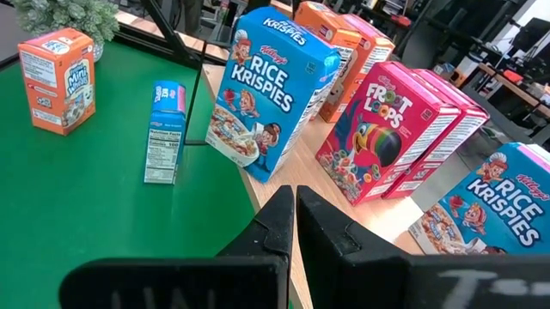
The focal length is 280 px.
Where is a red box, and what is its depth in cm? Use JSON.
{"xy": [396, 117], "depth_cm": 23.4}
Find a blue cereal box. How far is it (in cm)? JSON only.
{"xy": [281, 68], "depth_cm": 20.0}
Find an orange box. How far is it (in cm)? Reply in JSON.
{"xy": [56, 55], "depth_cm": 32.0}
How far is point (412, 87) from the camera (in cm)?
22.3
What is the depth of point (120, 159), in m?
0.397
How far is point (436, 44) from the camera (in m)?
3.988
